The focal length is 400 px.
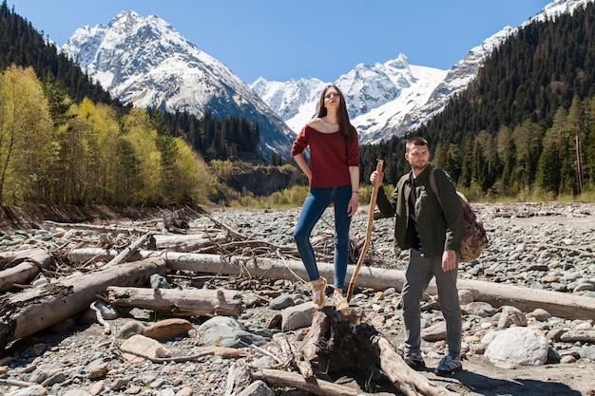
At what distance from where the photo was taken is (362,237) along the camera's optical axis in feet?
52.7

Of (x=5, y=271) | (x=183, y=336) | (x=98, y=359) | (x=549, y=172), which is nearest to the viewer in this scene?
(x=98, y=359)

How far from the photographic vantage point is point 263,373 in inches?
137

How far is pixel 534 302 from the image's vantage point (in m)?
6.40

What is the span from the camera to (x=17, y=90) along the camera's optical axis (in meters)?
23.5

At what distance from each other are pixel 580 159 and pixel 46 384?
67779mm

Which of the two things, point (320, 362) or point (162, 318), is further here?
point (162, 318)

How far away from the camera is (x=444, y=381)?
12.6ft

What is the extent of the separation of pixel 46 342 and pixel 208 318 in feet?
7.06

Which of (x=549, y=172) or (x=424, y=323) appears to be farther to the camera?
(x=549, y=172)

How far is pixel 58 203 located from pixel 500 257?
106 feet

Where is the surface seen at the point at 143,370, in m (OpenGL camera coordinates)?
(-1.58, -1.78, -4.14)

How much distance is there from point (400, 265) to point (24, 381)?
29.0 ft

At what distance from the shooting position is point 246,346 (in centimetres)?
471

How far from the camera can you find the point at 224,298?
607cm

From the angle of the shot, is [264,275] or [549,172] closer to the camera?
[264,275]

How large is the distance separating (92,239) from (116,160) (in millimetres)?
32603

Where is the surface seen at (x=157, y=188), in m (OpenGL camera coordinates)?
(-17.06, 1.16, -48.94)

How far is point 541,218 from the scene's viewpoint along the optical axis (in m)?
24.3

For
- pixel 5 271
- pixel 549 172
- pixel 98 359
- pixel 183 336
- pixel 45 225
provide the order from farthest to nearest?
1. pixel 549 172
2. pixel 45 225
3. pixel 5 271
4. pixel 183 336
5. pixel 98 359

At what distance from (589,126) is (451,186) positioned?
73.1 meters

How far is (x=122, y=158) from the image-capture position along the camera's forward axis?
136ft

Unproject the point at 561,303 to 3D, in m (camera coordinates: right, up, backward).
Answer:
(3.97, -1.59, -6.05)
